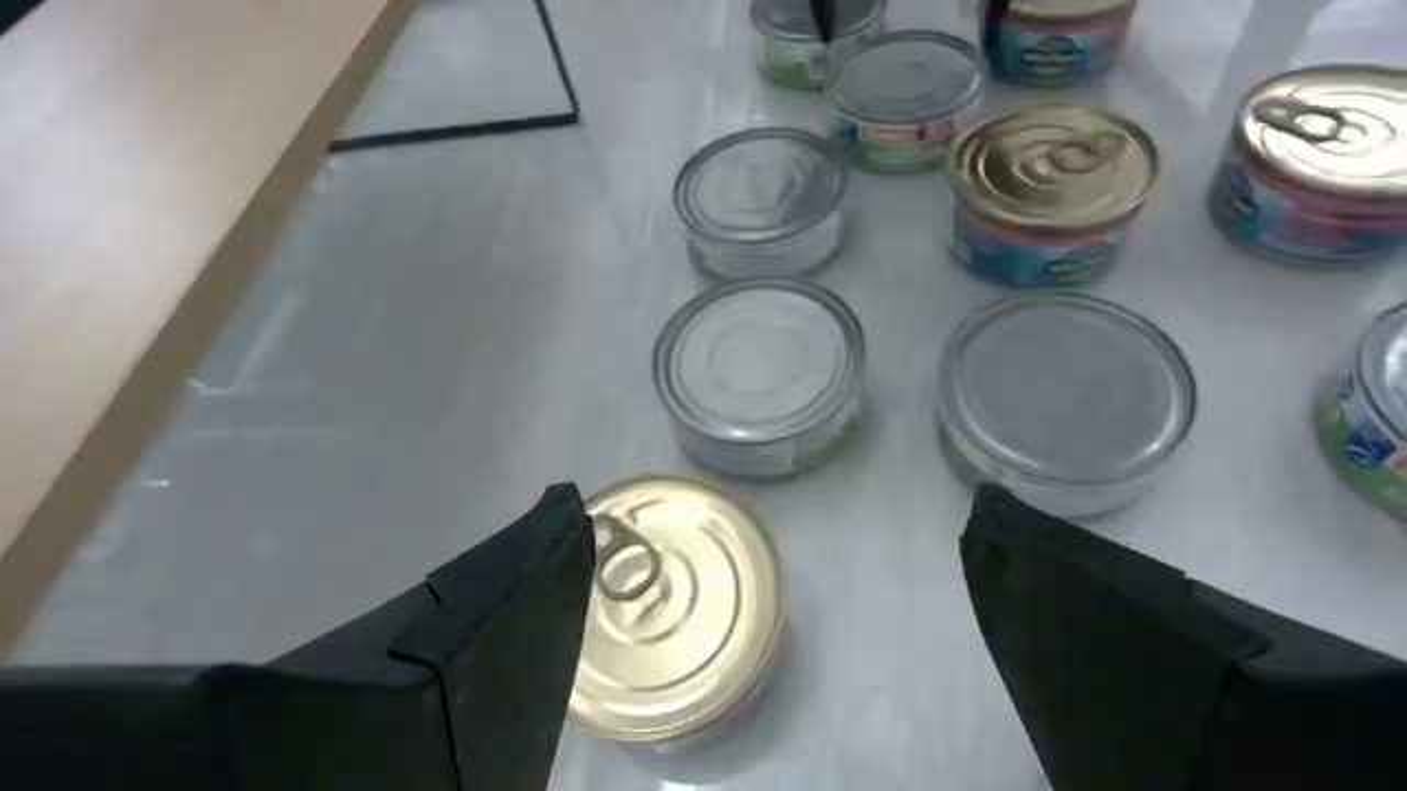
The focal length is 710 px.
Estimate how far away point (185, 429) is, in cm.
36.0
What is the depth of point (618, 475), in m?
0.300
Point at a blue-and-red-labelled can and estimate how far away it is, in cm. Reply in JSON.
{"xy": [1051, 40], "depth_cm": 37.7}
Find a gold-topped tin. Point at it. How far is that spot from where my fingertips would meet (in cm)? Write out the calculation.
Where the fingertips would meet: at (775, 526), depth ~ 11.0 cm
Gold-topped tin: at (1058, 161), depth ~ 30.4 cm
Forward = object depth - fingertip depth = 30.4 - 11.0 = 19.4 cm
Right of the fingertips ~ 14.0 cm
Down from the fingertips ~ -12.3 cm
Straight-line distance = sqrt(forward**2 + right**2 + down**2) = sqrt(19.4**2 + 14.0**2 + (-12.3)**2) = 26.9 cm
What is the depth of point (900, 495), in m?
0.272
